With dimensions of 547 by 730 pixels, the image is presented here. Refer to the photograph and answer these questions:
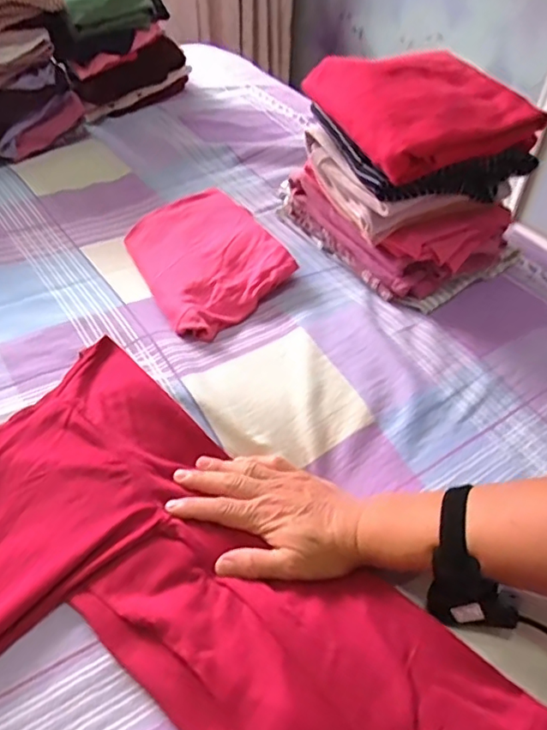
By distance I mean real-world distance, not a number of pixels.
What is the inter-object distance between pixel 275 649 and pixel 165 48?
94.9 cm

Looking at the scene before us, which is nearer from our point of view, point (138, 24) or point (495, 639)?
point (495, 639)

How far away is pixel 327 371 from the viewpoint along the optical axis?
618 millimetres

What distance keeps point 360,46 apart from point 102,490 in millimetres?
1411

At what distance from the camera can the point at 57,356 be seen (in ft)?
2.06

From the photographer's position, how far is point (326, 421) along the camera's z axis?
587 mm

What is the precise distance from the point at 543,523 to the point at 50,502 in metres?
0.40

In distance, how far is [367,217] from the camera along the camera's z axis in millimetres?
620

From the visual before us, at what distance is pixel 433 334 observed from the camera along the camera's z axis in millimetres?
647

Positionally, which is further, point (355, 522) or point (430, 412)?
point (430, 412)

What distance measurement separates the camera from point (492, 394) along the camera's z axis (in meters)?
0.59

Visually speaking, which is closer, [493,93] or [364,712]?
[364,712]

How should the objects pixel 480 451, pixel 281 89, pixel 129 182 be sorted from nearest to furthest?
pixel 480 451
pixel 129 182
pixel 281 89

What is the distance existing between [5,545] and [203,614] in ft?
0.58

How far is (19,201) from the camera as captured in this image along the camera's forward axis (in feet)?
2.68

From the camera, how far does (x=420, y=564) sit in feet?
1.47

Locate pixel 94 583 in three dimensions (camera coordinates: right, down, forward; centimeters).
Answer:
(-14.7, 17.9, 45.6)

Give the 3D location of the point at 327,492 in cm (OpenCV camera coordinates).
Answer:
(5.1, 12.1, 52.6)

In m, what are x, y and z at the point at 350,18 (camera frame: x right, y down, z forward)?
(0.195, -0.878, 1.441)

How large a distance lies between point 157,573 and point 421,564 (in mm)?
218

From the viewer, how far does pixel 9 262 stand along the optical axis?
73.4cm

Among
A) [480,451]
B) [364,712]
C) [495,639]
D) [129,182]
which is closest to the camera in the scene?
[364,712]

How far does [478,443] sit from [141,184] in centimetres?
62.9
